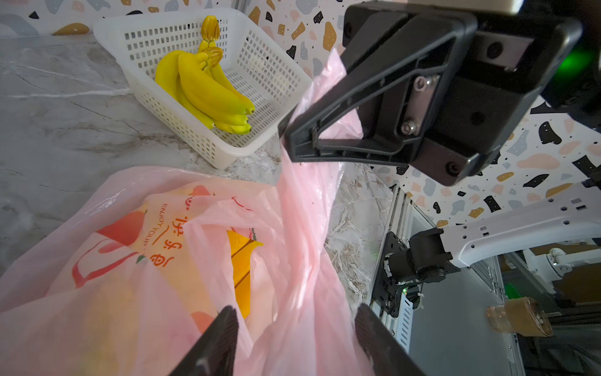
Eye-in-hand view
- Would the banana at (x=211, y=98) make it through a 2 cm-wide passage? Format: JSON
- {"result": false}
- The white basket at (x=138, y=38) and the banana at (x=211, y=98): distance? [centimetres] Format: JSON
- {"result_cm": 13.8}
